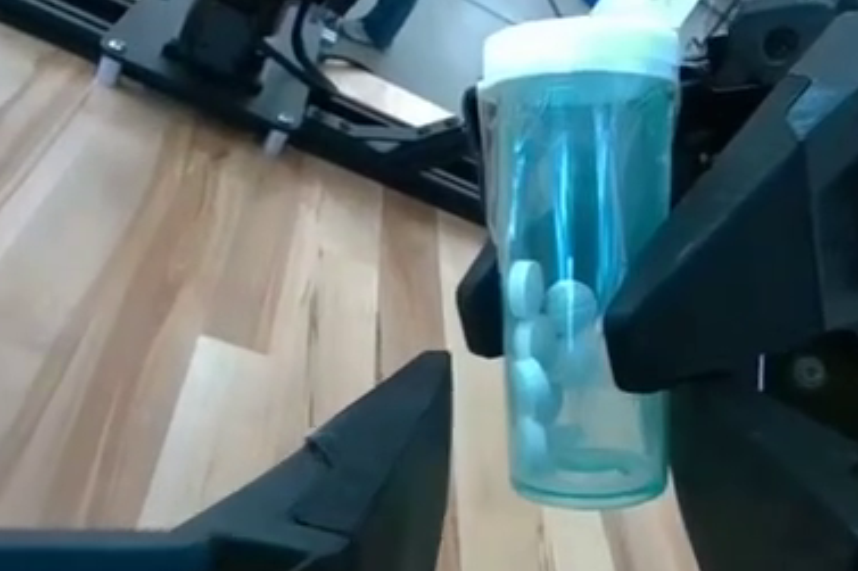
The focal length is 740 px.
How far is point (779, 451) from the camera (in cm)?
7.4
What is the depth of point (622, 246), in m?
0.103
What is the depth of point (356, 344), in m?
0.396
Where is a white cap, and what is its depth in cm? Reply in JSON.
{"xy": [581, 51], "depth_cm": 10.0}
